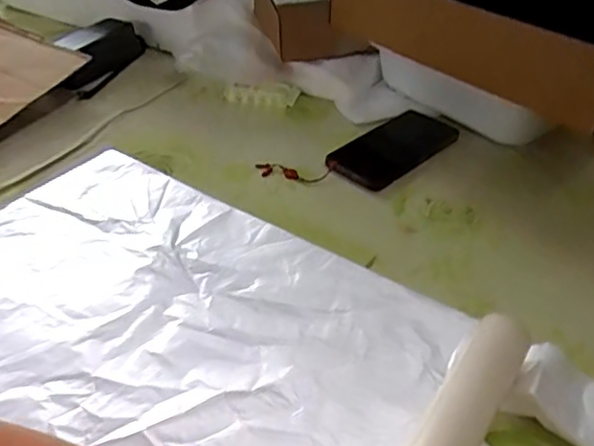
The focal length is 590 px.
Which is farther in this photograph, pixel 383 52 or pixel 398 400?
pixel 383 52

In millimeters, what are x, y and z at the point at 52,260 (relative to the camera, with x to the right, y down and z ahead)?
(-218, 34, 527)

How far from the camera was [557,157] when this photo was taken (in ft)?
2.220

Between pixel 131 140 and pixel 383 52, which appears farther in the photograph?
pixel 383 52

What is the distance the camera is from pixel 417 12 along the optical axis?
2.343 feet

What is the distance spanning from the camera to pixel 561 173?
0.654 m

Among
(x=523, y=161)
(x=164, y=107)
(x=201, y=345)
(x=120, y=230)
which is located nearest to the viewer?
(x=201, y=345)

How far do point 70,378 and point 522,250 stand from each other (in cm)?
40.2

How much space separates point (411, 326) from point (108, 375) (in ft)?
0.768

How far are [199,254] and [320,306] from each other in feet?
0.408

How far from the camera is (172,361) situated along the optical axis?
44.6 centimetres

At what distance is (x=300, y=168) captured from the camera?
0.648 m

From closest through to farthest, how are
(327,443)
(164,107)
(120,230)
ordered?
(327,443)
(120,230)
(164,107)

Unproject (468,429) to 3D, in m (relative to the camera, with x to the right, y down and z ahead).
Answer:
(0.107, 0.129, 0.371)

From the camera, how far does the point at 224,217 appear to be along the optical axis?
0.578 m

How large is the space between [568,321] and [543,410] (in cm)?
11.2

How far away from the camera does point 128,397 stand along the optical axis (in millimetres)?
421

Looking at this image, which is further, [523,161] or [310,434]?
[523,161]

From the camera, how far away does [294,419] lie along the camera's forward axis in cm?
40.9

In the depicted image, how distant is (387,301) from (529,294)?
12.4cm

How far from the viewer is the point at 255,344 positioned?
458mm

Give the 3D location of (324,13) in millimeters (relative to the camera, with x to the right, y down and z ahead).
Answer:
(36, -273, 772)

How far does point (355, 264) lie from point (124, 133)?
361 millimetres
